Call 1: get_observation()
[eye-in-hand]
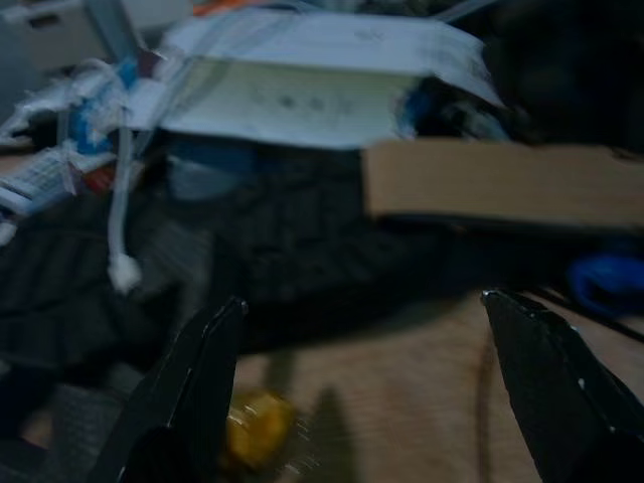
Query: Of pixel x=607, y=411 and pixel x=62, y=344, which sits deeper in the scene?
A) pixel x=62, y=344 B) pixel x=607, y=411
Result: A
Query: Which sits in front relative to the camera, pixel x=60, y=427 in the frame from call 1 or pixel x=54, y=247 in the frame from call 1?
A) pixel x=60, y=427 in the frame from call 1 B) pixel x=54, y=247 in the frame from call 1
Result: A
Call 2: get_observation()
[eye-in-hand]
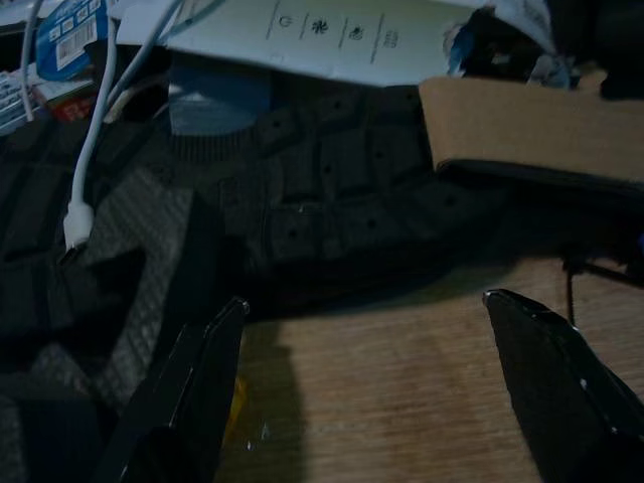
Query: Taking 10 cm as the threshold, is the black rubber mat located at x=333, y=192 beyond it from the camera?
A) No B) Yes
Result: B
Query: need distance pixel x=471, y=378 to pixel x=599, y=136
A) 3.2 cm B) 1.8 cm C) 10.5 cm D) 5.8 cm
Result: C
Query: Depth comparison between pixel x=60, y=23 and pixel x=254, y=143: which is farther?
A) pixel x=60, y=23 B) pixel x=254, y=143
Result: A
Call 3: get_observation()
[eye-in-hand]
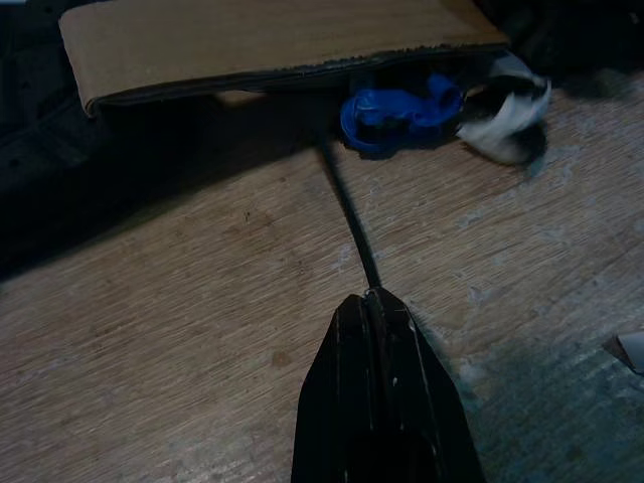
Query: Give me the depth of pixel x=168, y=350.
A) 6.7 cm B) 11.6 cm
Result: B
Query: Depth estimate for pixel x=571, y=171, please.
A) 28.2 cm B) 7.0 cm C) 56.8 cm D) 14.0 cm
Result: D
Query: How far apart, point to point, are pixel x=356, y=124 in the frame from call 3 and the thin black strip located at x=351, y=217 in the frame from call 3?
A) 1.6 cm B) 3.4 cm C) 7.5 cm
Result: B
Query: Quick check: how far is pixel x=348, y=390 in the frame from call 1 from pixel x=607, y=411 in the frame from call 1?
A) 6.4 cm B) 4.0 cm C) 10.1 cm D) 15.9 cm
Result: C
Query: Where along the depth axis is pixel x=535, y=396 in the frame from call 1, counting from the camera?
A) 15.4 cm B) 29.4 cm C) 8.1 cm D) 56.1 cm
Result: C
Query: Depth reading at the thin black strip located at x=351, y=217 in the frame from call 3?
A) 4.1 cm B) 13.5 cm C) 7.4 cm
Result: B
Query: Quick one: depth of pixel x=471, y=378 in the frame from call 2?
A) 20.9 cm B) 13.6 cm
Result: B
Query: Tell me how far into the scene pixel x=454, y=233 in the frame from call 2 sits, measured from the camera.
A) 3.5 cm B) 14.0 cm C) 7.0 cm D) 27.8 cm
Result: B
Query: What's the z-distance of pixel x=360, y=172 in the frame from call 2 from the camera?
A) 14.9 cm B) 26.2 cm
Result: A
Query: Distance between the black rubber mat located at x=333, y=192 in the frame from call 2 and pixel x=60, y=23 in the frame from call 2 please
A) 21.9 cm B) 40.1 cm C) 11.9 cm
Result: A
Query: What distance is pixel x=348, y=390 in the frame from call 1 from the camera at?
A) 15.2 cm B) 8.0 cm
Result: A
